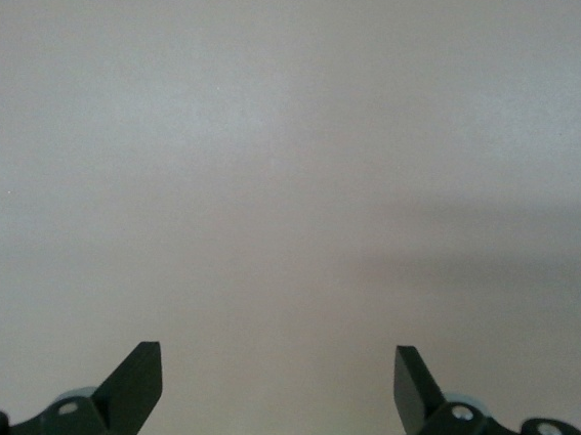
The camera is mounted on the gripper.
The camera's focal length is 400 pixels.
- Quick one: depth of the spot at (369, 94)? No need to be exact.
- 58 cm.
- Estimate the camera's range to the spot at (57, 165). No need to be exact.
- 64 cm.
- Could you estimate how far the spot at (217, 194) is from the camera? No need to be exact.
- 63 cm.
